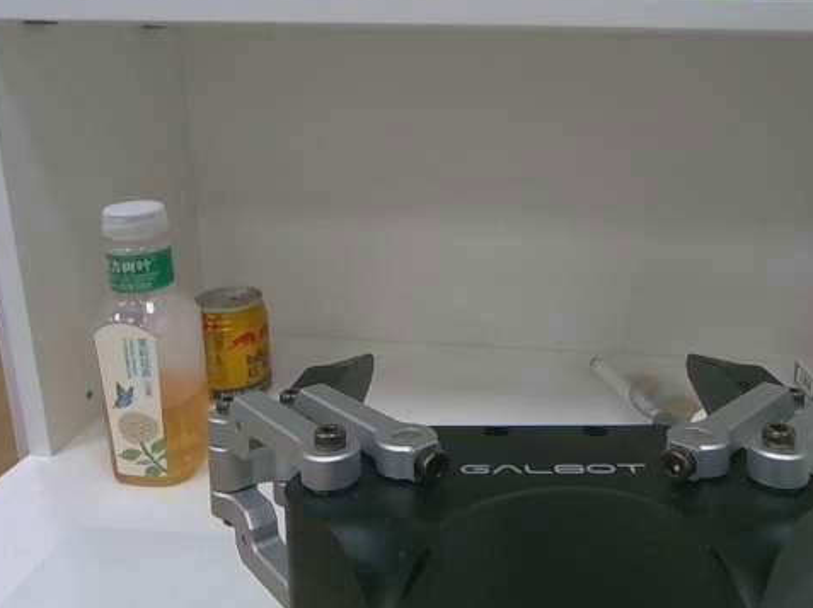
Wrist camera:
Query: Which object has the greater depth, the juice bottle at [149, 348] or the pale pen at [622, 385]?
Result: pale pen
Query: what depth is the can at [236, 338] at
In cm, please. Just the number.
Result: 58.6
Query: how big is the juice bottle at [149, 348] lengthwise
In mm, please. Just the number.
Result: 207
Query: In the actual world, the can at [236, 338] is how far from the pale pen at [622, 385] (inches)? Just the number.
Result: 13.7
